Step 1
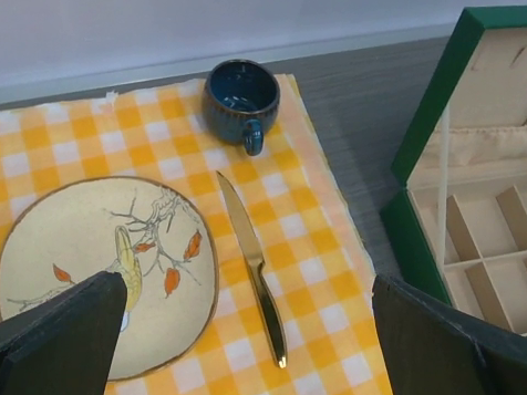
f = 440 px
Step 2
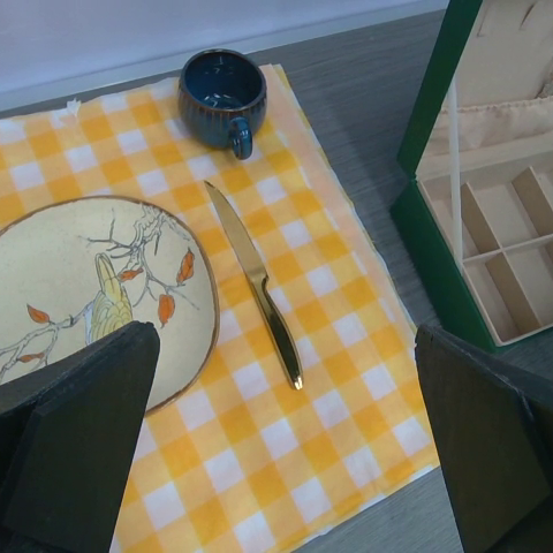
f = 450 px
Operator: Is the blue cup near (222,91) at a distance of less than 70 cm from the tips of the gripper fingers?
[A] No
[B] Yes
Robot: [B]
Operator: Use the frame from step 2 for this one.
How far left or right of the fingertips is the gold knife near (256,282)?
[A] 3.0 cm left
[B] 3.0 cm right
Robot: [A]
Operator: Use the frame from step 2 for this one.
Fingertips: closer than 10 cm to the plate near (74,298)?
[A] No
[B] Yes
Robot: [A]
